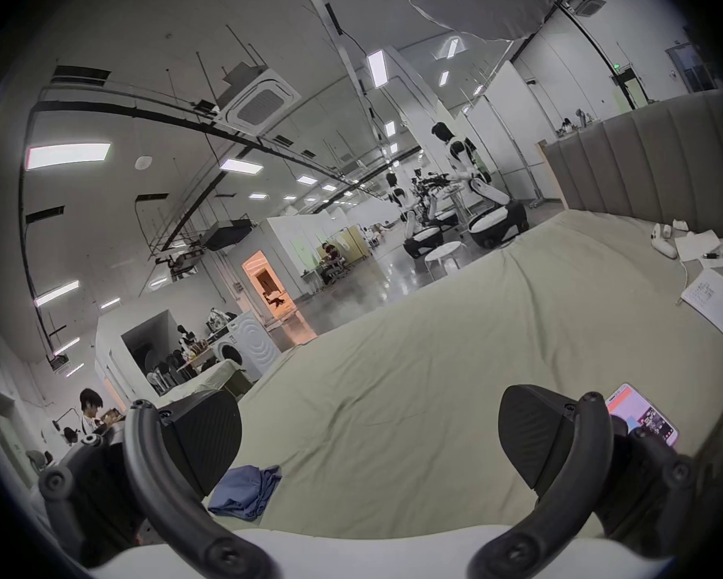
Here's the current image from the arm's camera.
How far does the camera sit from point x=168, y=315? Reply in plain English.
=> Seen from the camera, point x=168, y=315 lies at a depth of 549.6 centimetres.
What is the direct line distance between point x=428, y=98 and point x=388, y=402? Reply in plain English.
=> A straight line from point x=428, y=98 to point x=388, y=402 would be 696.5 centimetres long.
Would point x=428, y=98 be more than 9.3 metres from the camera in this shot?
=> no
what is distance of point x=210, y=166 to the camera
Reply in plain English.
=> Point x=210, y=166 has a depth from the camera of 519.9 centimetres.
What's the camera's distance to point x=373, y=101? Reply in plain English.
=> The distance from the camera to point x=373, y=101 is 575.9 centimetres.
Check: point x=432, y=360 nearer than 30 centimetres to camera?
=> no
